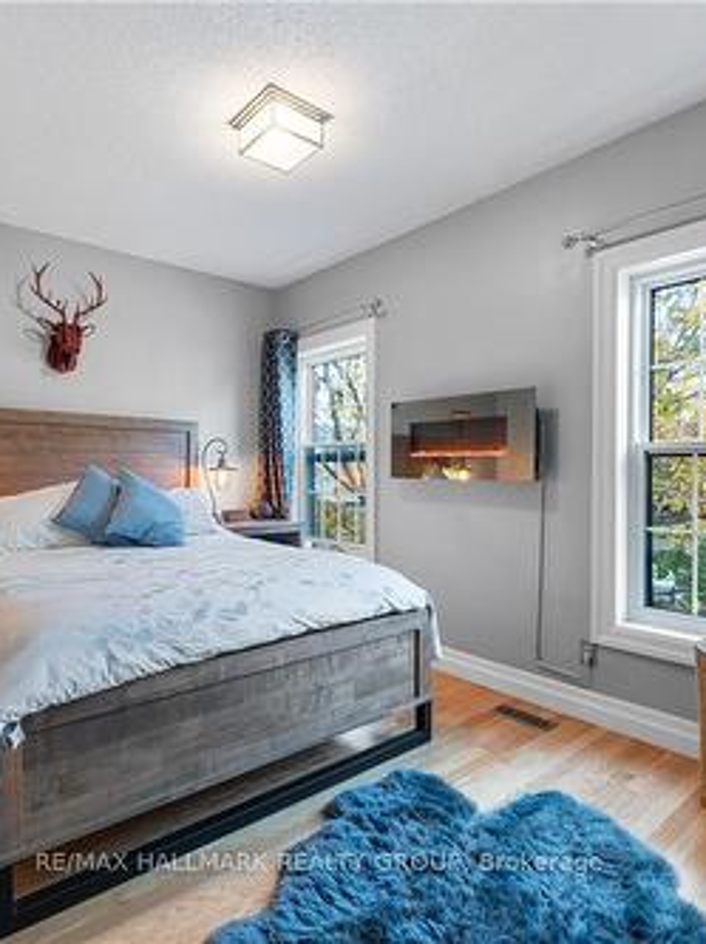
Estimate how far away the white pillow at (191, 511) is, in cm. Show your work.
Opposite edges: (183, 487), (204, 534)
True size ≈ 32.1 cm
Apparent size = √((204 − 183)² + (534 − 487)²) = 51 px
Focal length ≈ 590 px
Depth = focal length × true size / apparent size = 590 × 32.1 / 51 = 371.4 cm
